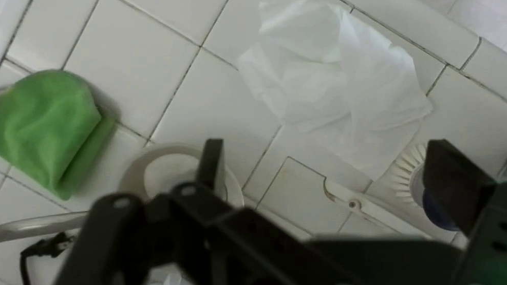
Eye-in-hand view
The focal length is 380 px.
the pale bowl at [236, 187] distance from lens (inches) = 16
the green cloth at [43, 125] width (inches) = 5
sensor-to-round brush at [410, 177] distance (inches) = 15
